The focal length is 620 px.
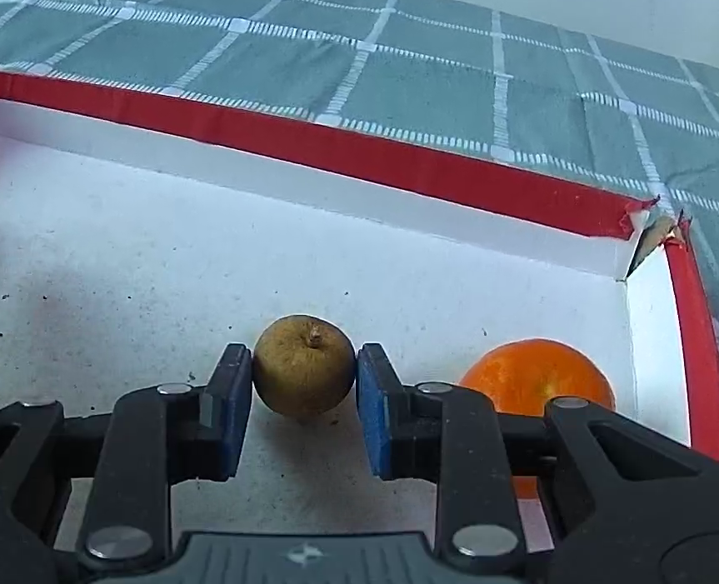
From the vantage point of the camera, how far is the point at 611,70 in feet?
1.428

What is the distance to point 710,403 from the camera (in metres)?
0.156

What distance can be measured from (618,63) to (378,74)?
8.90 inches

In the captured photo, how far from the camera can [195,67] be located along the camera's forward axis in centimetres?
34.2

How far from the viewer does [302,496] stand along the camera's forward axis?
157 millimetres

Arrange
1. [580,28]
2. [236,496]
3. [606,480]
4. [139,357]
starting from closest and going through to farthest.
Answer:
[606,480] → [236,496] → [139,357] → [580,28]

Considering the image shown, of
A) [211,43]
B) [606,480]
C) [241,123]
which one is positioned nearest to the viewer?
[606,480]

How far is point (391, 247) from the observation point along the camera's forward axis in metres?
0.234

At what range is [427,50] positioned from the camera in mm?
403

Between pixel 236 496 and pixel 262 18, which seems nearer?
pixel 236 496

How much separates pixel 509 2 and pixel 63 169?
0.903m

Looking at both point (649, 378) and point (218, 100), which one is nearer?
point (649, 378)

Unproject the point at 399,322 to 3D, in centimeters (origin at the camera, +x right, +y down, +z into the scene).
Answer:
(1.3, 1.0, 20.7)

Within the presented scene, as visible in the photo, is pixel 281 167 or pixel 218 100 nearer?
pixel 281 167

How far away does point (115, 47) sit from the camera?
354mm

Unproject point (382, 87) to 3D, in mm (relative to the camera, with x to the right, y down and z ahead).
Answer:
(15, -118, 348)

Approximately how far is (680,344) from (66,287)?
20.5 centimetres

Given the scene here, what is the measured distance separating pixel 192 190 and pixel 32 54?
0.198 meters

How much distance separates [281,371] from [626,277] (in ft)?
0.518

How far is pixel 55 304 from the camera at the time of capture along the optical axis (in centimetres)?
19.0

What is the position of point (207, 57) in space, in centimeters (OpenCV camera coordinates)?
(-9.2, -14.3, 35.5)

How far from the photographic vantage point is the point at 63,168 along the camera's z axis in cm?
24.6

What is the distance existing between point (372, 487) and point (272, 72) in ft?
0.872
